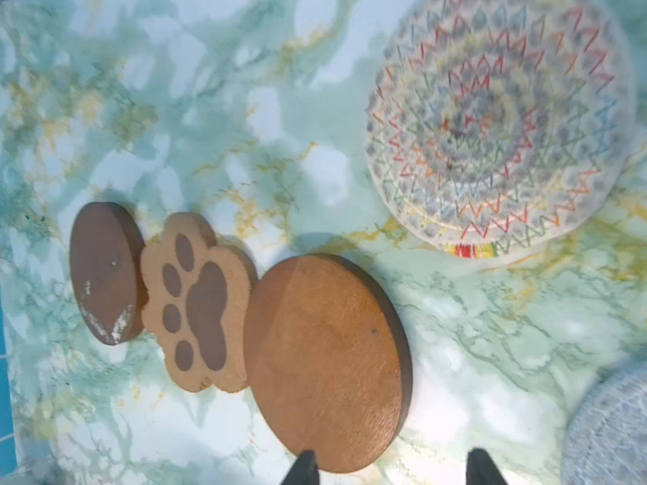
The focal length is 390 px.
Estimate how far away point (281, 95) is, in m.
0.210
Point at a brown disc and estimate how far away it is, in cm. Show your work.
Position in the image: (330, 377)
Edge pixels: (313, 255), (343, 472)
Size in pixels = sqrt((343 - 313)**2 + (472 - 255)**2) = 219 px
Real size ~ 10.6 cm
Depth = focal length * real size / size in pixels = 390 * 10.6 / 219 = 18.9 cm
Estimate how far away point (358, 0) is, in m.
0.183
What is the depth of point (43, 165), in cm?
36.4
